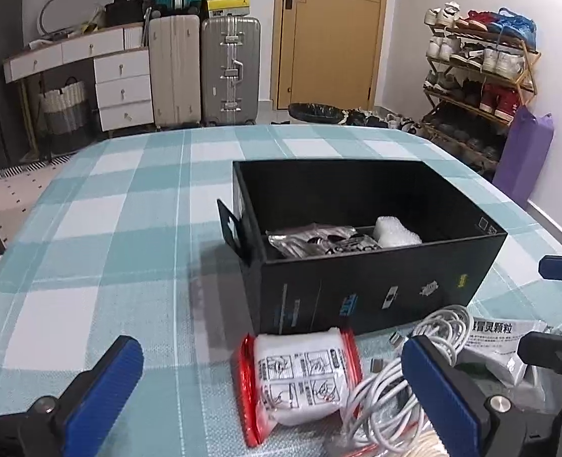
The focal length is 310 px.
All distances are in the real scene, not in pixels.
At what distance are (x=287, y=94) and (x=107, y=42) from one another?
4.694 ft

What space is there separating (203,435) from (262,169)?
0.186 metres

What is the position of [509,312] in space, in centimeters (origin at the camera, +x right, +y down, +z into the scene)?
(20.4, 7.1, 21.2)

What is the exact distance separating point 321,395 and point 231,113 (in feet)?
6.156

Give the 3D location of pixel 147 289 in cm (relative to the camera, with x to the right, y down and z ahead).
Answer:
(-9.9, 4.5, 21.3)

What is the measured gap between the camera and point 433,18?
1.337 m

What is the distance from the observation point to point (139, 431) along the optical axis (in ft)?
0.412

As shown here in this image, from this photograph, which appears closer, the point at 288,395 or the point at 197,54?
the point at 288,395

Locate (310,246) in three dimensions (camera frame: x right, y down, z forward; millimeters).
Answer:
(22, 13, 231)

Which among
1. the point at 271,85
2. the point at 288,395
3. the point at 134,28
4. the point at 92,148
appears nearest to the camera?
the point at 288,395

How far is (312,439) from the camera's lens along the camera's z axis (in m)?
0.134

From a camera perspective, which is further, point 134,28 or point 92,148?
point 134,28

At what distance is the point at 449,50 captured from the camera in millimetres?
1295

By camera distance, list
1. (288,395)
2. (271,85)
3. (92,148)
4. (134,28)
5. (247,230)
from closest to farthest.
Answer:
(288,395)
(247,230)
(92,148)
(134,28)
(271,85)

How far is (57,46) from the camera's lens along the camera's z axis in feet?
3.967

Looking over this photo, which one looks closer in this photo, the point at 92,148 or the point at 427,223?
the point at 427,223

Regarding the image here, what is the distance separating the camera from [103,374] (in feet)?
0.241

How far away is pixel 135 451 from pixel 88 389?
89 mm

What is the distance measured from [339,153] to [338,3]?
2238 mm

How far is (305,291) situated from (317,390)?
1.98 inches

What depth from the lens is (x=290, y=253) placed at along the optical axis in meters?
0.236

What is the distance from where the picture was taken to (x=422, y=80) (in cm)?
194.2

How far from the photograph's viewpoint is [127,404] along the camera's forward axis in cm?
13.7
